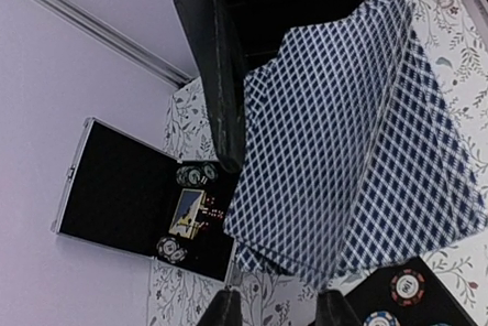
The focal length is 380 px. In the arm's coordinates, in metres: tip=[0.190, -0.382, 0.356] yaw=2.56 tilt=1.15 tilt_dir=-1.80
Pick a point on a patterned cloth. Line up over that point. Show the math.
Patterned cloth: pixel (357, 182)
Going straight down, the gripper lands at: (477, 308)
Offset right in the picture ~ 0.022 m (measured in the arm's xy plane; from this camera angle, the point appears left of the landing spot)
Offset up in the picture ~ 0.034 m
Picture right, in the arm's axes = (cos(yaw), sin(yaw)) = (cos(2.56), sin(2.56)) = (-0.836, 0.549)
Picture up, in the arm's axes = (-sin(yaw), cos(yaw)) = (-0.549, -0.836)
Move = offset right * picture right + offset up * picture up = 0.022 * (-0.836, 0.549) + 0.034 * (-0.549, -0.836) = (-0.037, -0.016) m
New position = tip + move = (0.190, -0.382) + (-0.037, -0.016) = (0.153, -0.398) m
Length of the move = sqrt((-0.037)**2 + (-0.016)**2) = 0.040 m
Already lined up (within 0.02 m)? 0.040 >= 0.02, so no
